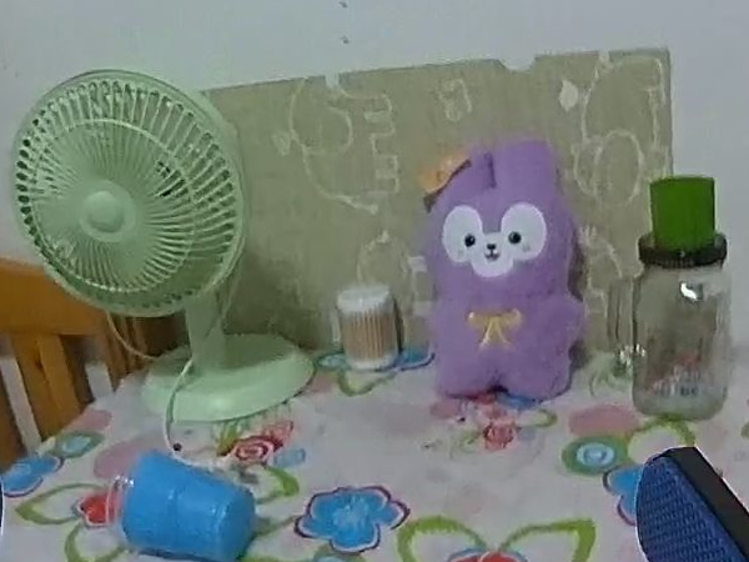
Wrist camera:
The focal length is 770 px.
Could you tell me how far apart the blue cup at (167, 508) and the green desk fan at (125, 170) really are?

272 millimetres

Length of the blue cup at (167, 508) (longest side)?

97 millimetres

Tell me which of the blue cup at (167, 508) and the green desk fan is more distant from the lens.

The green desk fan

